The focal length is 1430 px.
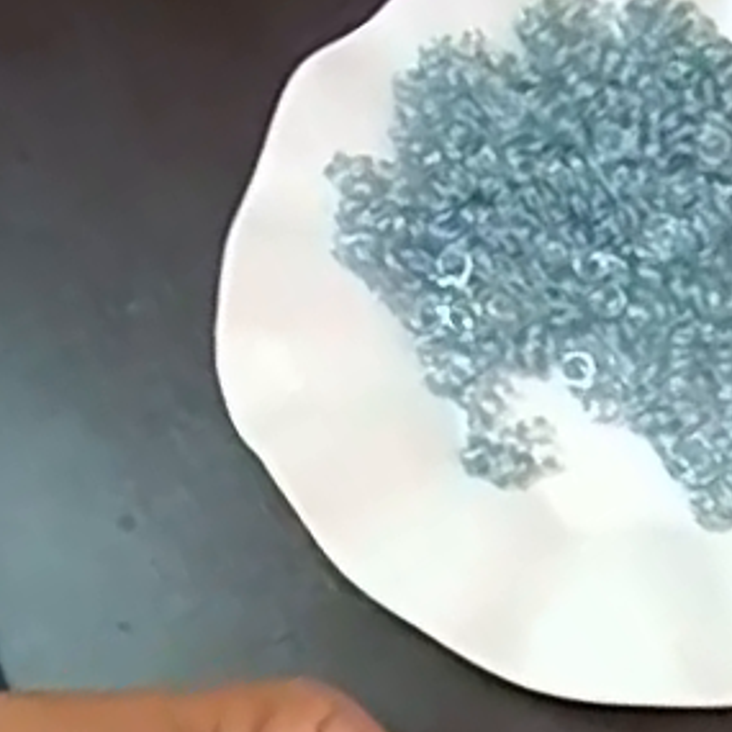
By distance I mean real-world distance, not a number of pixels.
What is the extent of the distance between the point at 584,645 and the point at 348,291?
0.318 feet

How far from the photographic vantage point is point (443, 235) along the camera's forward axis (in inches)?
13.14

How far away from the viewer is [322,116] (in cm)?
33.8

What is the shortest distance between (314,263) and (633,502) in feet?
0.299

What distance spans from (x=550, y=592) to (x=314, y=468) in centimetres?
5.8

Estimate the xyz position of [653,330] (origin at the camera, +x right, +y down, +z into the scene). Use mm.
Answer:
(66, -8, 327)

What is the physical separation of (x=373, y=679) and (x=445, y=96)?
138 mm

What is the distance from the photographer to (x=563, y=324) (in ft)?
1.082

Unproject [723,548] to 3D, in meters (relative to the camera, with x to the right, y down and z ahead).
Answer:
(0.080, 0.041, 0.315)

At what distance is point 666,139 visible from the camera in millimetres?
334

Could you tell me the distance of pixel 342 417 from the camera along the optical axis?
31.7cm

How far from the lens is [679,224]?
330 millimetres

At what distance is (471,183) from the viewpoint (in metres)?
0.334

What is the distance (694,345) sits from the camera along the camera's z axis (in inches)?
12.82

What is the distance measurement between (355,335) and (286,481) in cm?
4.1

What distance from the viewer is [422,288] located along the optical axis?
0.332 m

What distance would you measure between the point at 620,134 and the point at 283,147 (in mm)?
79

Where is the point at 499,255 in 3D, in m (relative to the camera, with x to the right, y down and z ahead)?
(0.031, -0.025, 0.331)
